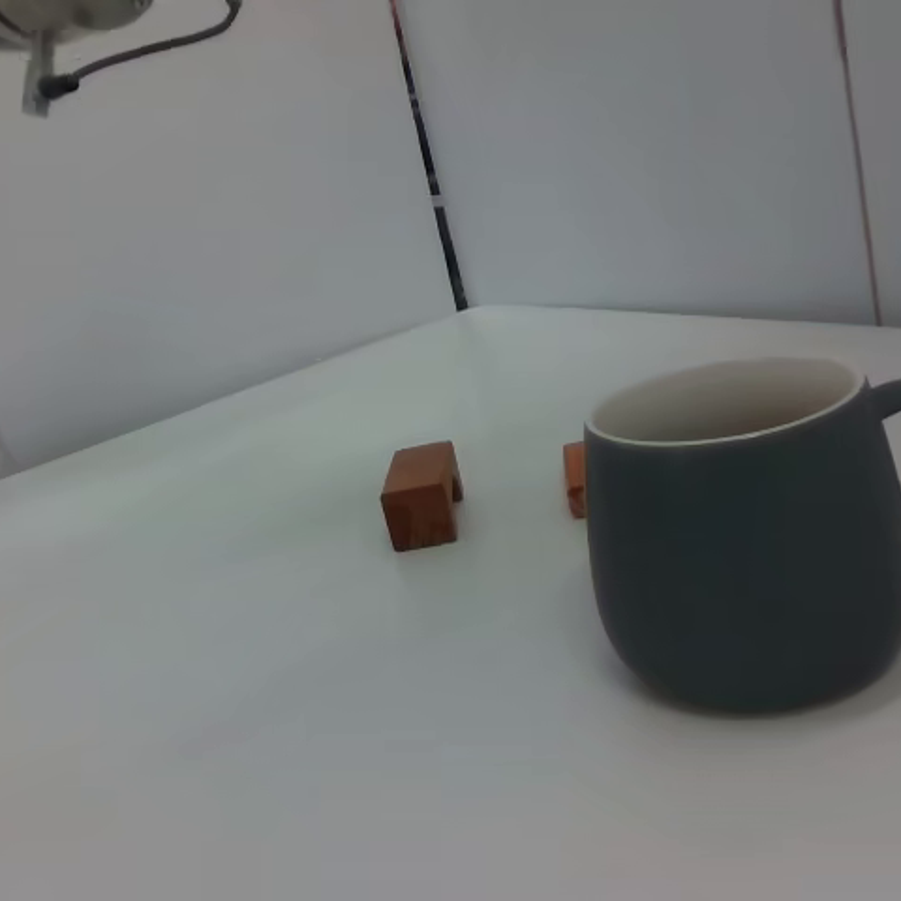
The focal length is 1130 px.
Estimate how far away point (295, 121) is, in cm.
90.6
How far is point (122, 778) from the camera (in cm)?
39.0
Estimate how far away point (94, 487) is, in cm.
75.7
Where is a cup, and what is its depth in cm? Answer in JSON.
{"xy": [753, 543], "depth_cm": 31.2}
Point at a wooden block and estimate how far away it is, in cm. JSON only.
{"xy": [423, 487], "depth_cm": 50.0}
